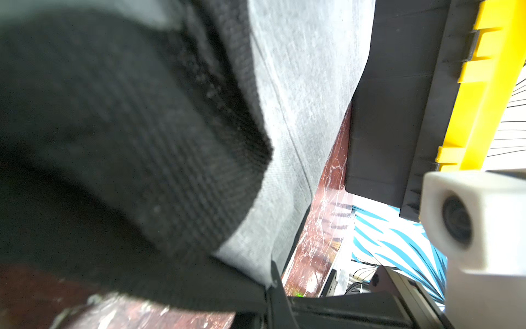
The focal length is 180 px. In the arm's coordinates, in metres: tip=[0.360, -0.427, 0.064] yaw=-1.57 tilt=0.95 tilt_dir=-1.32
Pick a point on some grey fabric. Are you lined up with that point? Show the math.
Grey fabric: at (329, 53)
Going straight down, the gripper lands at: (212, 238)
Offset right in the image ≈ 0.061 m
Offset up in the image ≈ 0.105 m
Image right, in the arm's axes = (cos(yaw), sin(yaw)) = (cos(-1.57), sin(-1.57)) = (0.001, -1.000)
Image up, in the arm's axes = (-sin(yaw), cos(yaw)) = (1.000, 0.001)
Move = offset right × image right + offset up × image up = 0.061 × (0.001, -1.000) + 0.105 × (1.000, 0.001) = (0.105, -0.061) m
Target = tip + move = (0.360, -0.427) + (0.105, -0.061) = (0.465, -0.488) m
Distance to move = √(0.105² + (-0.061)²) = 0.121 m
Lined up (within 0.02 m)? 0.121 ≥ 0.02, so no
